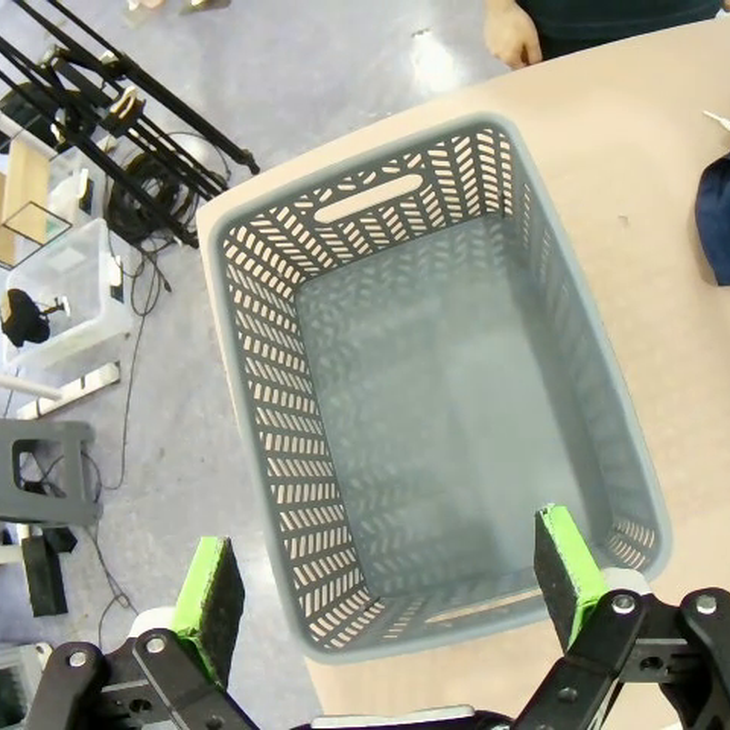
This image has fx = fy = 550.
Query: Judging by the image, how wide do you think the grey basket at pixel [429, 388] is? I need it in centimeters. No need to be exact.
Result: 22 cm or so.
